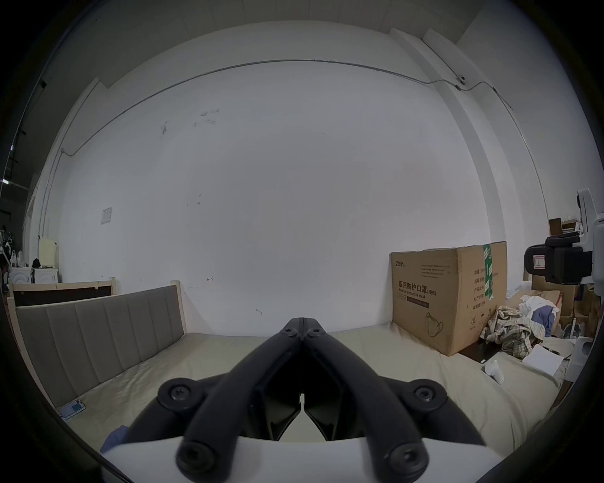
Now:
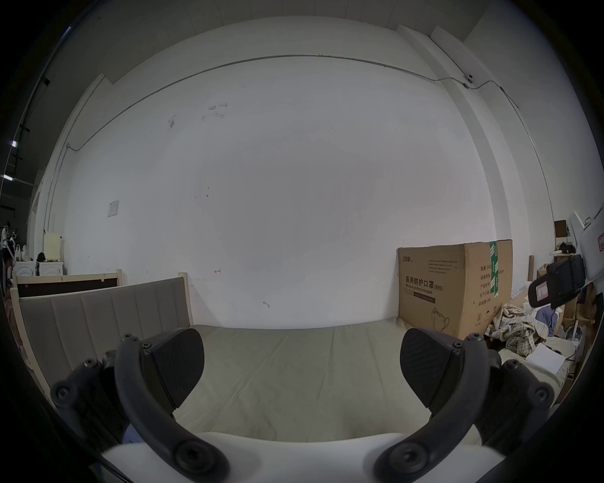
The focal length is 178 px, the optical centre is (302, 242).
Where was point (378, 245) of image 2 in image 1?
[371, 250]
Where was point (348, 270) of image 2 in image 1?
[341, 276]
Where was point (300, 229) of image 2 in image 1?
[291, 236]
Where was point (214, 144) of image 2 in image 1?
[205, 151]
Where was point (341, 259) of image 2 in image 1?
[333, 265]
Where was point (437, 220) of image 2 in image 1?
[430, 224]
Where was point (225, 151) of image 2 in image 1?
[216, 158]
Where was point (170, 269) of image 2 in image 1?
[163, 277]
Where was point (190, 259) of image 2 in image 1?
[182, 267]
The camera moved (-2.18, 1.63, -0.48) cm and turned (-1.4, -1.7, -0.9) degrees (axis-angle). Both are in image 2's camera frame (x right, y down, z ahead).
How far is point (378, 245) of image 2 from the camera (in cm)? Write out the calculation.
In image 1: (371, 250)
Lens distortion: small
With the camera's turn undone = (371, 250) rotated by (1.4, 1.7, 0.9) degrees = (377, 247)
Parallax in y = 247 − 245 = 2 px, too small to triangulate
Estimated depth ≈ 114.5 cm
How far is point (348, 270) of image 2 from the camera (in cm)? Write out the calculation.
In image 1: (341, 276)
Lens distortion: small
With the camera's turn undone = (341, 276) rotated by (1.4, 1.7, 0.9) degrees = (346, 272)
Parallax in x = 346 − 348 = -2 px, too small to triangulate
Estimated depth ≈ 113.5 cm
